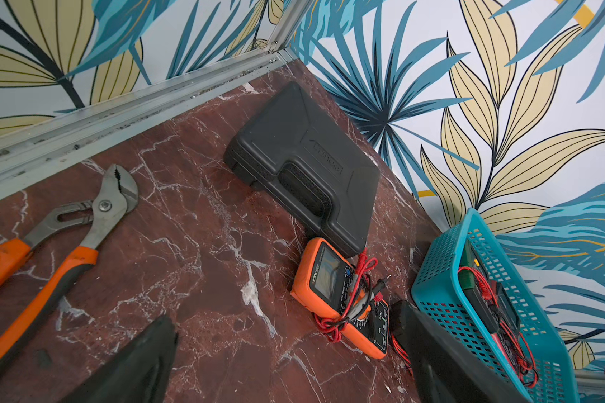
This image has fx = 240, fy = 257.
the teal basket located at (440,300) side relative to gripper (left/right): right
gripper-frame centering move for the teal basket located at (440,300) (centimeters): 24.8 to the right, 24.9 down
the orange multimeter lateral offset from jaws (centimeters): 4.2 to the right
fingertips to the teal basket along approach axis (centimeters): 21.4
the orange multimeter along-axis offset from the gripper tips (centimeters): 16.0
